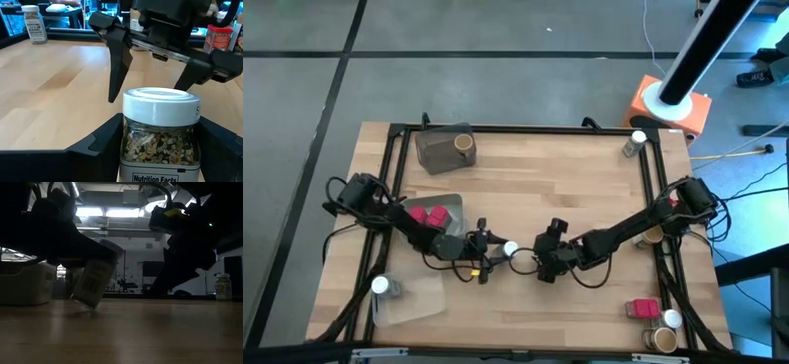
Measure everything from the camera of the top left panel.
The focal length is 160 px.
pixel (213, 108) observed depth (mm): 246
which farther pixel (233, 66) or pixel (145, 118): pixel (233, 66)
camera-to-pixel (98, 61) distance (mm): 420
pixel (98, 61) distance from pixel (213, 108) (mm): 286
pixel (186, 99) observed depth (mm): 76
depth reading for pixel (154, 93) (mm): 94
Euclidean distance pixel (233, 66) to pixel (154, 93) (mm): 106
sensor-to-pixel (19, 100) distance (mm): 285
